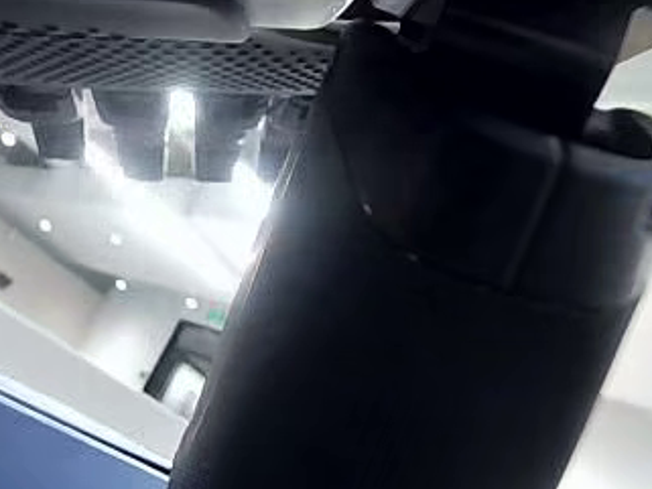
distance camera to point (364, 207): 5.0 centimetres.
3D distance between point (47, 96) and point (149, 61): 4.2 centimetres.
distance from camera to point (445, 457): 5.3 centimetres.
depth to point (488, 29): 4.9 centimetres.
